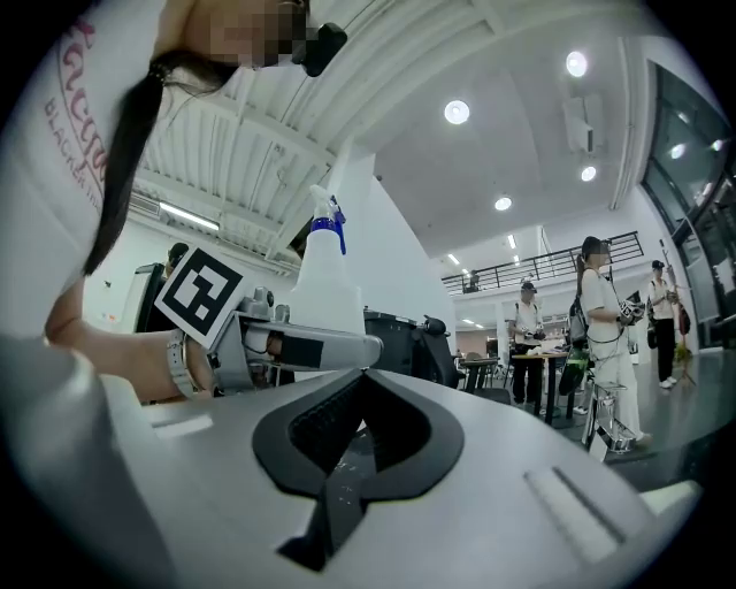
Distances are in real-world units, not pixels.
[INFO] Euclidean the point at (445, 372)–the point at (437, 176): 17 feet
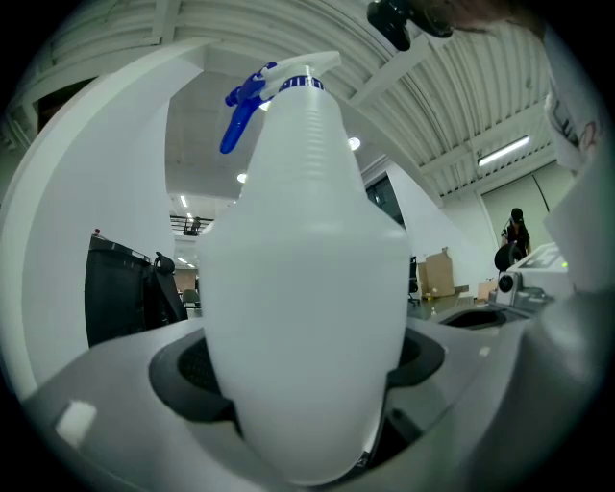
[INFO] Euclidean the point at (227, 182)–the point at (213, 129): 7 feet
